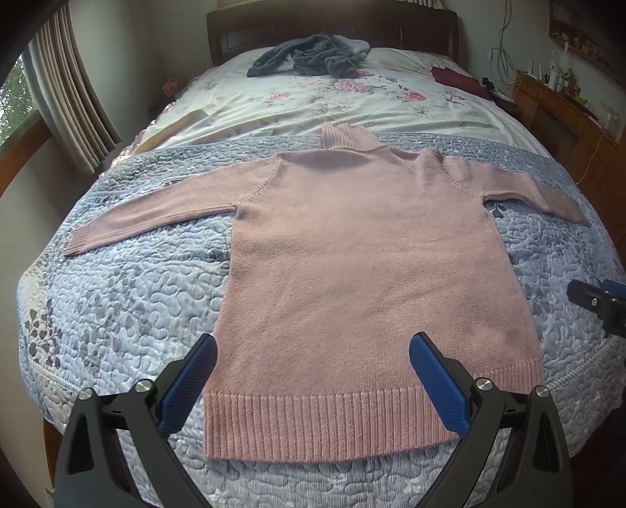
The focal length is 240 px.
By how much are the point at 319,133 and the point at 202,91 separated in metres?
0.818

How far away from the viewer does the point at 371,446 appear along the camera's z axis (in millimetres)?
190

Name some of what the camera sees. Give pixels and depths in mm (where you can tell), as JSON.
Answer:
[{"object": "floral sheet", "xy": [332, 97], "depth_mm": 702}, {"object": "pink knitted sweater", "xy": [360, 258], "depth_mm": 325}, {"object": "wooden dresser", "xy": [563, 116]}, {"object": "blue-grey quilted bedspread", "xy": [130, 296], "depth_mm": 292}]

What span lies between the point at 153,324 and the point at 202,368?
24.4cm

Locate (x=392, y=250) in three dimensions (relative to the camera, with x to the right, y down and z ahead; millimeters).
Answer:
(114, -22, 330)

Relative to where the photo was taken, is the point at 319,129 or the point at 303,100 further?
the point at 303,100

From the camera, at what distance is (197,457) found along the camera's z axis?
19.0 centimetres

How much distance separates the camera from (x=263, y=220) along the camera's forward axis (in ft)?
1.231

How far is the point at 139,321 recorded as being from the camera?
0.269 m

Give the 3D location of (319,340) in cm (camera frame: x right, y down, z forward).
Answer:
(0.7, 8.4, 26.1)

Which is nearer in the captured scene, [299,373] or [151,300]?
[299,373]

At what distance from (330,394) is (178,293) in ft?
0.779

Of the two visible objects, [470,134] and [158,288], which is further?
[470,134]

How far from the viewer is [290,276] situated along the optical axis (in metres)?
0.311

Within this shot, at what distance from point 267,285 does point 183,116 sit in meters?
0.752

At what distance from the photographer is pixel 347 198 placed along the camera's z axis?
40.9 cm

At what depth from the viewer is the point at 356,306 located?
11.19 inches

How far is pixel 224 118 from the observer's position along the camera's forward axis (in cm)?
65.5
